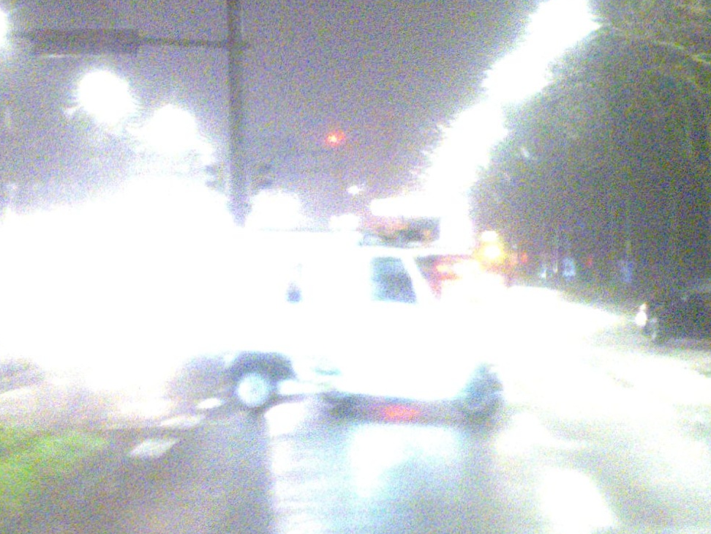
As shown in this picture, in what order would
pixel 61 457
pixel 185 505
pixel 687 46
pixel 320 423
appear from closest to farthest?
pixel 185 505 < pixel 61 457 < pixel 320 423 < pixel 687 46

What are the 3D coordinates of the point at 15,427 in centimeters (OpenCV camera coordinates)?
(-247, 116, 1830)

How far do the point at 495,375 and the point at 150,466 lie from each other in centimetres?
574

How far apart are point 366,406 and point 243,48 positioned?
75.2 feet

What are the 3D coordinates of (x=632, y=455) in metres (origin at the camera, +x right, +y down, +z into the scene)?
(2.11, 1.43, 19.05)

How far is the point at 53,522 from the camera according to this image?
13.9m

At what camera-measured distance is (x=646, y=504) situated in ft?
50.7

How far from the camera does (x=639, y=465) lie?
18097 mm

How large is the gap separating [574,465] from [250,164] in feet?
91.7

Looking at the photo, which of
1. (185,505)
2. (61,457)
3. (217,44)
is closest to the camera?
(185,505)

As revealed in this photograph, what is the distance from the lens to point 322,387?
24061mm

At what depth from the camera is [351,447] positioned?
77.0 feet

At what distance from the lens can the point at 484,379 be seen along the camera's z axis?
23.0 meters

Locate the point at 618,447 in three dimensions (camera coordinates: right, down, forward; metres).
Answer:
(2.05, 1.40, 19.45)

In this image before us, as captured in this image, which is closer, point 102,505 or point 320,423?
point 102,505

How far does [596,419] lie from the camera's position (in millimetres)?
22641

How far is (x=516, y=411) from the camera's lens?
23364mm

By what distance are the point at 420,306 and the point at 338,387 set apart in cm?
163

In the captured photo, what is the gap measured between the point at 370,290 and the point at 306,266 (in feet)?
2.10

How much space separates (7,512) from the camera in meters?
13.5

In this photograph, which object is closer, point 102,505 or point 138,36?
point 102,505

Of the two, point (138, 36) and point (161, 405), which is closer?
point (161, 405)

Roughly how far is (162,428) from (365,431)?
2.31 m
